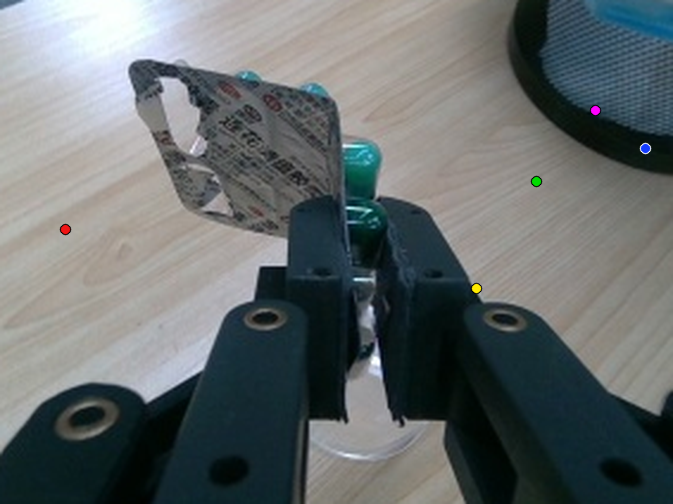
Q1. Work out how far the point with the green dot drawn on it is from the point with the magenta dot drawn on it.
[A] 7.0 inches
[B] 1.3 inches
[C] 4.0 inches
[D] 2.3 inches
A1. D

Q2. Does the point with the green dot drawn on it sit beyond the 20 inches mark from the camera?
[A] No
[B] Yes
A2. A

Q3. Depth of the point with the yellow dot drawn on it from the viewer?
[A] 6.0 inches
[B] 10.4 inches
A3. B

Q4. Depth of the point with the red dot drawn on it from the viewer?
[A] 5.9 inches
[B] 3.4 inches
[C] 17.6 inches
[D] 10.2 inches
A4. D

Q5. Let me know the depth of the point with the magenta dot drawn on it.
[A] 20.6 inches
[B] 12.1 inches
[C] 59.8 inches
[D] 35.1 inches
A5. B

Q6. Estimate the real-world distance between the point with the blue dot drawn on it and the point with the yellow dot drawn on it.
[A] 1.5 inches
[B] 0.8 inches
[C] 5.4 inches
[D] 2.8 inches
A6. C

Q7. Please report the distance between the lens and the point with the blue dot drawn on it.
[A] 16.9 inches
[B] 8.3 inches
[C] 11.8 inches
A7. C

